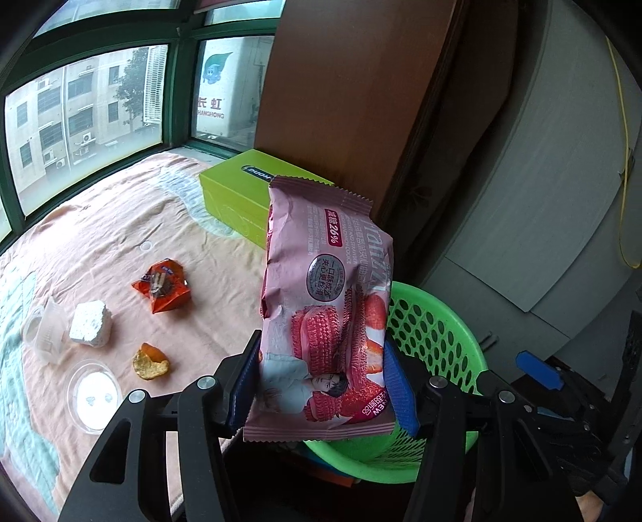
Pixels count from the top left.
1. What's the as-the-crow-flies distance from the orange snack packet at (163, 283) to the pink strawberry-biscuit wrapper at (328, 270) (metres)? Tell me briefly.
Straight line: 0.270 m.
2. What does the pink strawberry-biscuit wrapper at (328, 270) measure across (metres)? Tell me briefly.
I'd estimate 0.056 m.
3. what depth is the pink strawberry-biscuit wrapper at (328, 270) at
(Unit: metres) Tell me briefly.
0.106 m from the camera.
